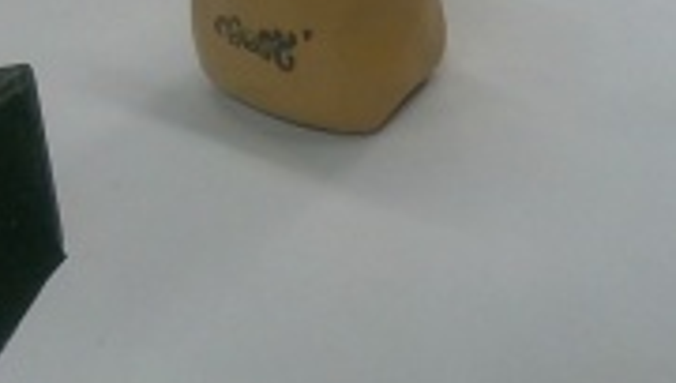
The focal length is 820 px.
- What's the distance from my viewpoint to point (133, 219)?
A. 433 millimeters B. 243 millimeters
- B
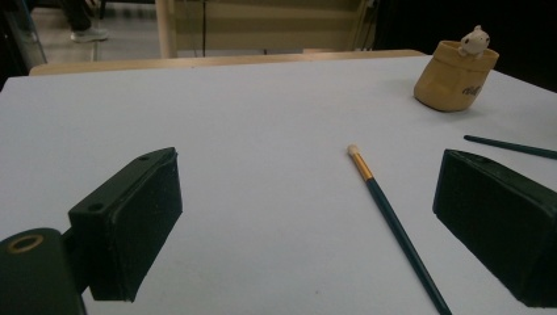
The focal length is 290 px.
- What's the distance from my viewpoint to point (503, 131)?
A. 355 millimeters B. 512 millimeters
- A
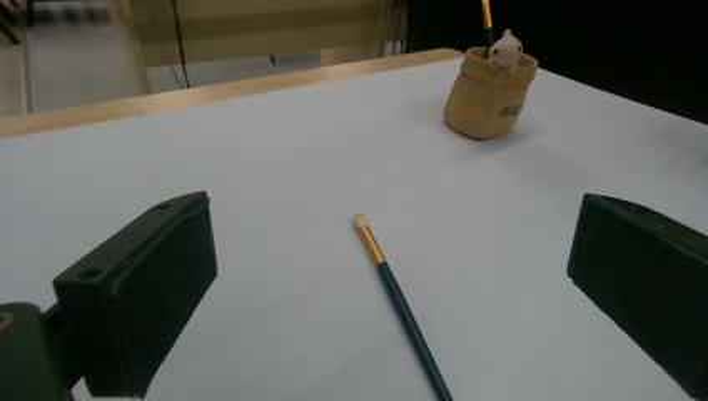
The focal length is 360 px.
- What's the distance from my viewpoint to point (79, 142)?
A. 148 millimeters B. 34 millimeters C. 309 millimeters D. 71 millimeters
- C
